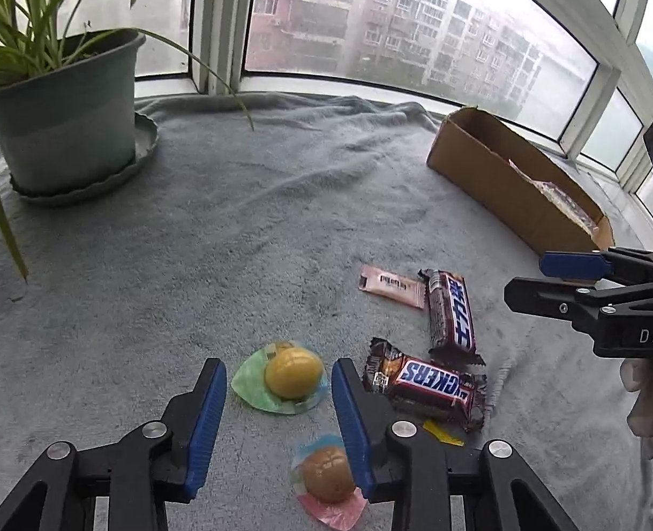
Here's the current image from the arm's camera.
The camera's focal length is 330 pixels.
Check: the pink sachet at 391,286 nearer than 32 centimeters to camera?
Yes.
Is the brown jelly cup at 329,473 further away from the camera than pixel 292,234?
No.
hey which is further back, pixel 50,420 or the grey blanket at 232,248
grey blanket at 232,248
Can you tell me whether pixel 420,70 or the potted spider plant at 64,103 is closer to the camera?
potted spider plant at 64,103
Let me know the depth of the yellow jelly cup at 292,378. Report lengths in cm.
15.1
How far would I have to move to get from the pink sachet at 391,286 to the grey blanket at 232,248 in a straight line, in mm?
109
